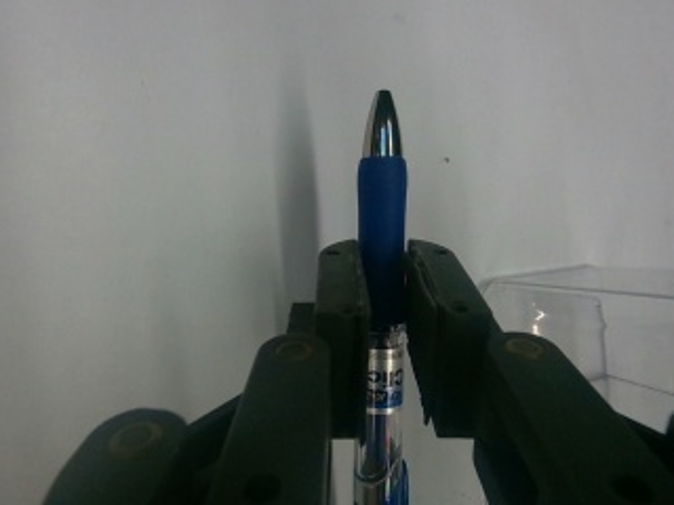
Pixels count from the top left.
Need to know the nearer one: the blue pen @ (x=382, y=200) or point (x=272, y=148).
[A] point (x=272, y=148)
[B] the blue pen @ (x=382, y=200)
[B] the blue pen @ (x=382, y=200)

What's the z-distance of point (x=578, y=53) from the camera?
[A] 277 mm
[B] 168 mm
[B] 168 mm

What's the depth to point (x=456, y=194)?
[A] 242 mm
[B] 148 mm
[B] 148 mm

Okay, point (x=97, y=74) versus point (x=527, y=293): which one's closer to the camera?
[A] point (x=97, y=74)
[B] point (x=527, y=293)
[A] point (x=97, y=74)

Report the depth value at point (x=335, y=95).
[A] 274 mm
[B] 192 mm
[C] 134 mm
[C] 134 mm

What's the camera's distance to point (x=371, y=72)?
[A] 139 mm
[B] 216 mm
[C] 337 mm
[A] 139 mm

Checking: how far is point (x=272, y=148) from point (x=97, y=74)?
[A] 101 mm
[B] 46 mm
[B] 46 mm

